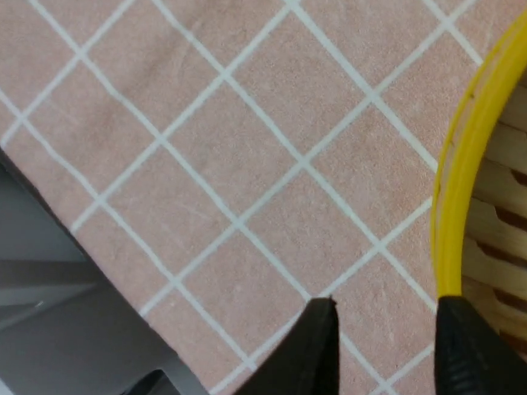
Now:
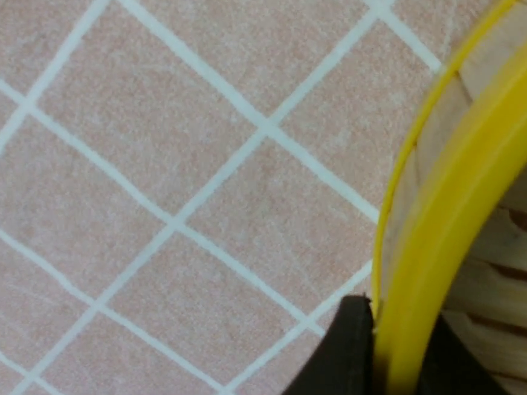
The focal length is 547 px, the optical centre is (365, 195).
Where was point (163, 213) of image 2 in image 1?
[297, 153]
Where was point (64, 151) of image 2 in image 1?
[241, 107]
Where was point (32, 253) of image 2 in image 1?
[202, 180]
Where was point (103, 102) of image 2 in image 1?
[272, 76]
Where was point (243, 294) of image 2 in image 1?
[339, 219]
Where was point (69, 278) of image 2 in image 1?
[222, 200]
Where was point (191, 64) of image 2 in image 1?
[331, 53]
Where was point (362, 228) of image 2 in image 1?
[424, 173]
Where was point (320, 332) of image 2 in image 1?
[387, 256]
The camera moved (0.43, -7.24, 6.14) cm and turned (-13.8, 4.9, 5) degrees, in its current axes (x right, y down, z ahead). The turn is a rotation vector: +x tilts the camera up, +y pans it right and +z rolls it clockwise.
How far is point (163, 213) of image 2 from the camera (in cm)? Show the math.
Match in image 1: (297, 153)
Lens distortion: small
Corrected for the turn = (297, 153) rotated by (13.8, -4.9, -5) degrees = (235, 22)
Disparity in y = 22 - 213 = -191 px
Pixels from centre = 22 - 195 = -173 px
Depth = (focal length · move down - pixels from centre · move ahead) / disparity = (547 · (-7.24) - (-173) · 6.14) / (-191) = (-3960.28 - (-1062.22)) / (-191) = -2898.06 / (-191) = 15.2 cm
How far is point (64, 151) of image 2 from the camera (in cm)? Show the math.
Match in image 1: (241, 107)
Lens distortion: small
Corrected for the turn = (241, 107) rotated by (13.8, -4.9, -5) degrees = (166, -26)
Disparity in y = -26 - 151 = -177 px
Pixels from centre = -26 - 195 = -221 px
Depth = (focal length · move down - pixels from centre · move ahead) / disparity = (547 · (-7.24) - (-221) · 6.14) / (-177) = (-3960.28 - (-1356.94)) / (-177) = -2603.34 / (-177) = 14.7 cm
